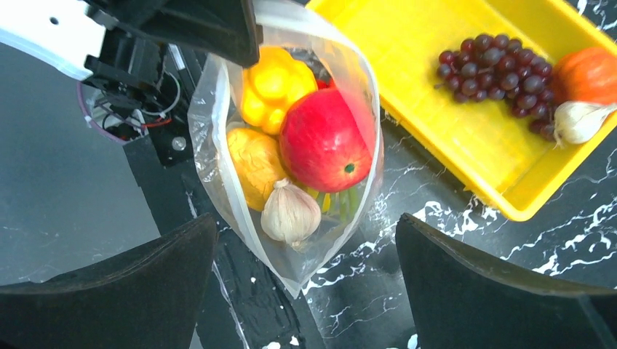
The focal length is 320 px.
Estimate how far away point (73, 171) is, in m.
0.443
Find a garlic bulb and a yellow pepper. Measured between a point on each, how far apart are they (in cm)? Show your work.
Garlic bulb: at (292, 211), depth: about 23.9 cm
Yellow pepper: at (279, 79), depth: about 25.8 cm
Offset across the image: about 10.6 cm
Depth offset = 25.8 - 23.9 = 1.9 cm
Distance = sqrt(offset across the image^2 + depth offset^2) = sqrt(10.6^2 + 1.9^2) = 10.8 cm
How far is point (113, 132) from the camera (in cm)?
44.7
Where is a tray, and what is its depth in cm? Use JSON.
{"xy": [511, 166], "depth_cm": 42.7}
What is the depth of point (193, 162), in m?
0.440
